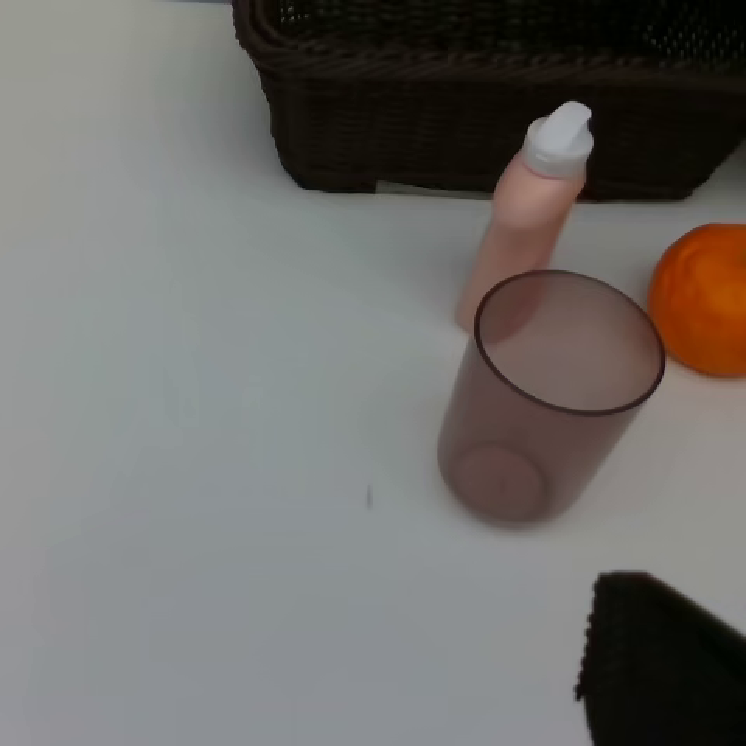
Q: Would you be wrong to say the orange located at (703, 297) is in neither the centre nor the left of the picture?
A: no
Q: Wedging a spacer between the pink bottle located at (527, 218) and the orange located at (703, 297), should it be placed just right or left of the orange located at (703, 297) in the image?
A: left
